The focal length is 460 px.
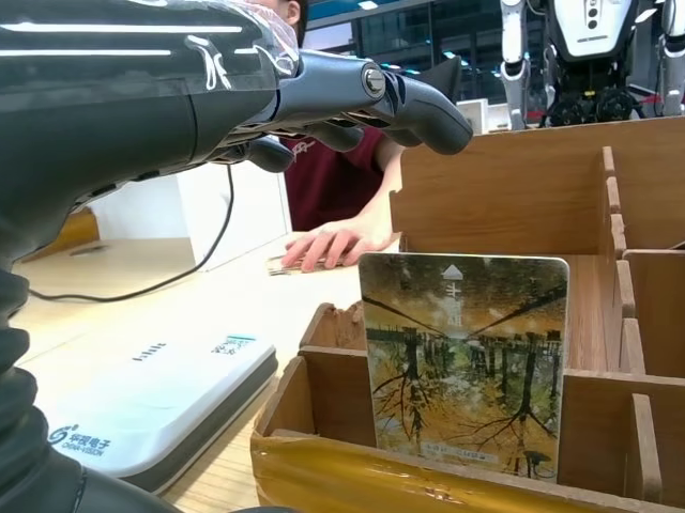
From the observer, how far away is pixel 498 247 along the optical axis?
0.22 metres

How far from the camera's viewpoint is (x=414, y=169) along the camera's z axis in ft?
0.73

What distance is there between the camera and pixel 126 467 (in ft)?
0.60

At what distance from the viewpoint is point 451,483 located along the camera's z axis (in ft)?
0.35

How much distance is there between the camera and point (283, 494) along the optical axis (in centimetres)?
12.7
